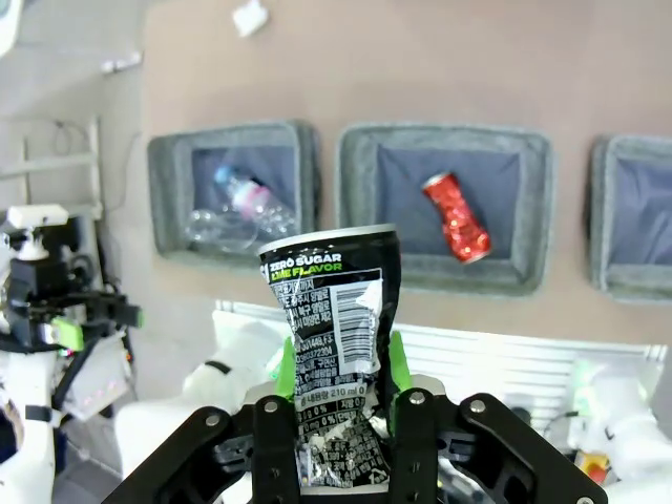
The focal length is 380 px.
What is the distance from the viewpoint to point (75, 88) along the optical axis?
1891 mm

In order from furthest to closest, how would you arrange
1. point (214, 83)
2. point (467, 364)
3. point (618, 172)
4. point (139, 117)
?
point (139, 117)
point (467, 364)
point (214, 83)
point (618, 172)

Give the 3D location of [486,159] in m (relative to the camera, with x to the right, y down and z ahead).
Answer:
(0.216, -0.145, 0.501)

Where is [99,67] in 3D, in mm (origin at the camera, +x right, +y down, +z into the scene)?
(-1412, -1166, 1793)

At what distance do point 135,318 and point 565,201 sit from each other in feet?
1.919

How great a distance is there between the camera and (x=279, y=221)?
0.613 meters

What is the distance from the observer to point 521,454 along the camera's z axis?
8.0 cm

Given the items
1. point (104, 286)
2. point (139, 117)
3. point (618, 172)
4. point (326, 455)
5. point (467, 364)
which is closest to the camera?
point (326, 455)

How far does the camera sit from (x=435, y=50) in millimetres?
486

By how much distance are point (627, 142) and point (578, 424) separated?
1.952ft

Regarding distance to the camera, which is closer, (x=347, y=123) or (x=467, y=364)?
(x=347, y=123)

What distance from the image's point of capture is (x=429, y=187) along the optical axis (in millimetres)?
494

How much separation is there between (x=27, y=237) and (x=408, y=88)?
0.546 m

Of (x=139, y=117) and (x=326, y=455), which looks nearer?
(x=326, y=455)

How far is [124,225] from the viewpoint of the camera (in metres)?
1.993

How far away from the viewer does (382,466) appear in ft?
0.346

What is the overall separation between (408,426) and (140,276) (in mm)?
2266

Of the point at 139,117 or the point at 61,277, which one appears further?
the point at 139,117

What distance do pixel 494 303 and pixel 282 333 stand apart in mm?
478

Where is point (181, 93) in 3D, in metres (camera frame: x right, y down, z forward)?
(-0.285, -0.313, 0.632)

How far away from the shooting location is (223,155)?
63.1 centimetres

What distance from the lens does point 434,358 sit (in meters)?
0.759

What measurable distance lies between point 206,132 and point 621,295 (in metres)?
0.678
